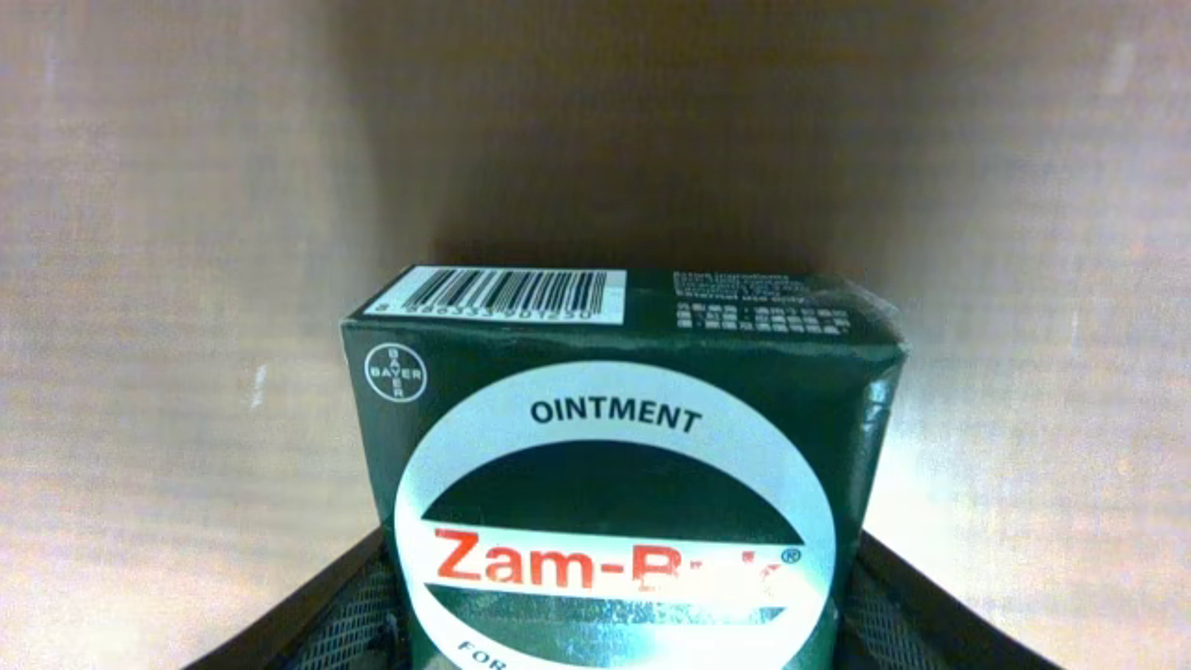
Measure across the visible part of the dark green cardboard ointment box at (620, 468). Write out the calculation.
Physical size ~ 5.7 cm
Endpoints: (369, 468), (875, 468)
Apparent size = 875 - 369 = 506 px
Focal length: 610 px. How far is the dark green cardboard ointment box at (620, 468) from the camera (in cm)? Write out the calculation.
Depth = focal length * physical size / apparent size = 610 * 5.7 / 506 = 6.9 cm
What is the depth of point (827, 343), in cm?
6.2
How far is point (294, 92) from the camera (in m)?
0.08
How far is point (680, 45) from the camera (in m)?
0.08
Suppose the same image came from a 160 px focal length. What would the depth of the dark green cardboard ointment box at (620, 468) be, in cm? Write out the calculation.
Depth = focal length * physical size / apparent size = 160 * 5.7 / 506 = 1.8 cm
